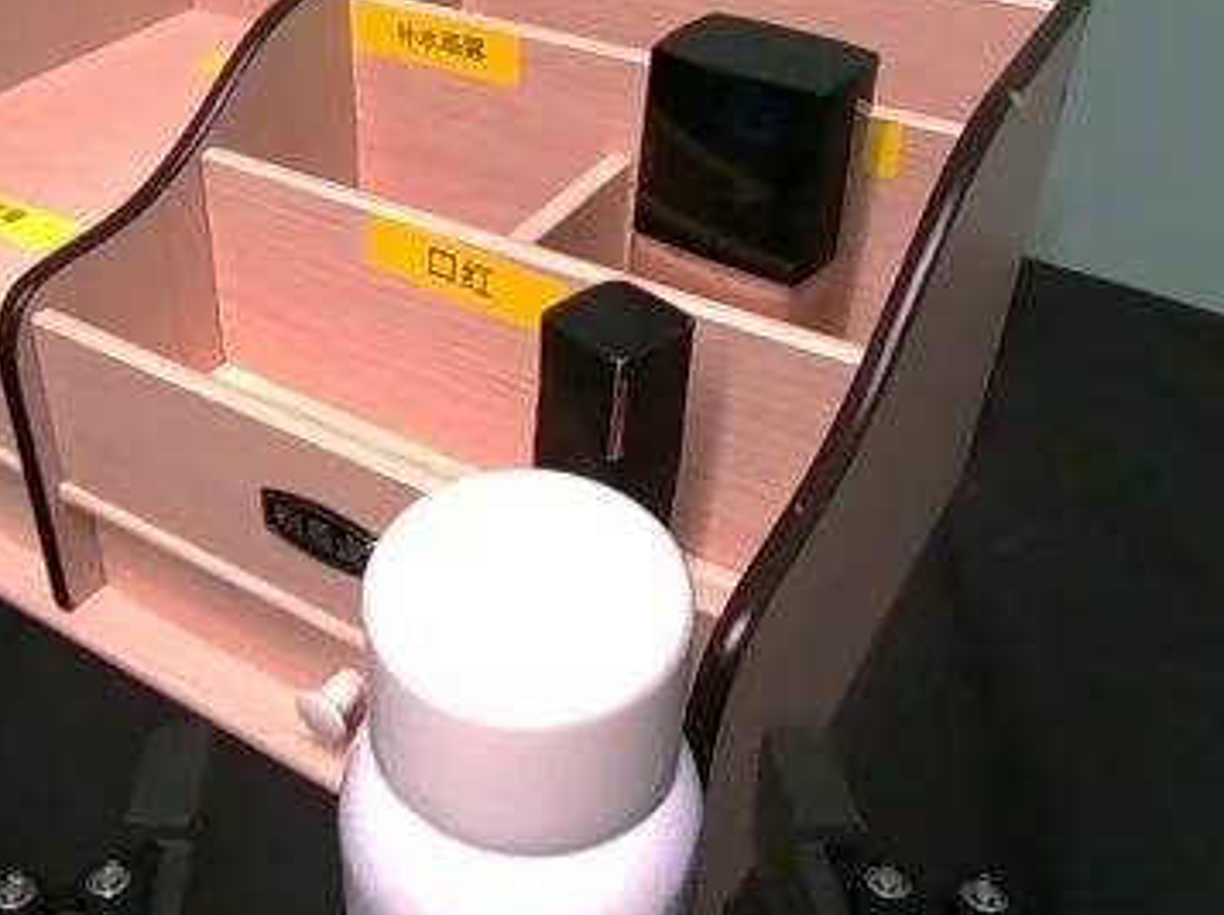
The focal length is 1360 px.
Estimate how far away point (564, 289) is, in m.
0.269
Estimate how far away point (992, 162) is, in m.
0.250
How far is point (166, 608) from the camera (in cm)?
32.3
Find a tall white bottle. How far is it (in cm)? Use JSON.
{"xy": [519, 789], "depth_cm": 13.6}
